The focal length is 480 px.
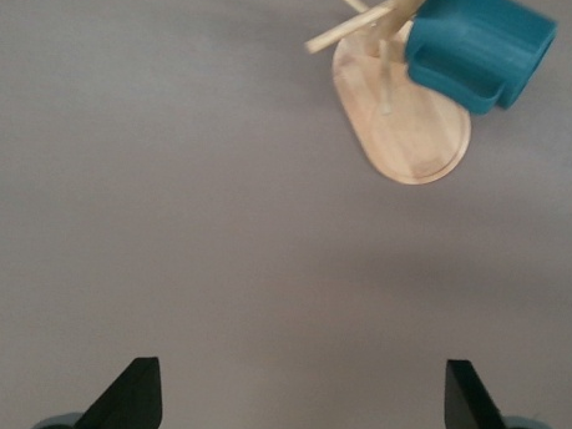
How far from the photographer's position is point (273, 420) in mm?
688

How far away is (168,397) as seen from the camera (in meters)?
0.689

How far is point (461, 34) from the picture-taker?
33.4cm

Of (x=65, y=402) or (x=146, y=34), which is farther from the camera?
(x=65, y=402)

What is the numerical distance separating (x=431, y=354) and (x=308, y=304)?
18.7 centimetres

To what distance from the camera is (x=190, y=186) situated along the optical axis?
0.637 metres

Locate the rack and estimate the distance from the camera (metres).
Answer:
(410, 132), 0.600 metres

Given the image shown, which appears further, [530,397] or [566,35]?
[530,397]

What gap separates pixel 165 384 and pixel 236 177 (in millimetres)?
305

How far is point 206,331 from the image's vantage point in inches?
26.37

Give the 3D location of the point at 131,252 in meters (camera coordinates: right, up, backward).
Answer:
(-0.201, -0.050, -0.656)

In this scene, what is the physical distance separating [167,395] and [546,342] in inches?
21.05

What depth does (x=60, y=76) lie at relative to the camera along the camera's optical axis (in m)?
0.622

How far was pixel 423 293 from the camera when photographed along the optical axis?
0.645 metres

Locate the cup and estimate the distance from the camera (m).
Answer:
[479,45], 0.334 m

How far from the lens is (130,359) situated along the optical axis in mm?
683

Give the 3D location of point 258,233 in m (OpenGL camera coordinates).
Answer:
(-0.035, -0.025, -0.643)

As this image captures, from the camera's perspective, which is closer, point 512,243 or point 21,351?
point 512,243

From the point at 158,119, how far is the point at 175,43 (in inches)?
3.78
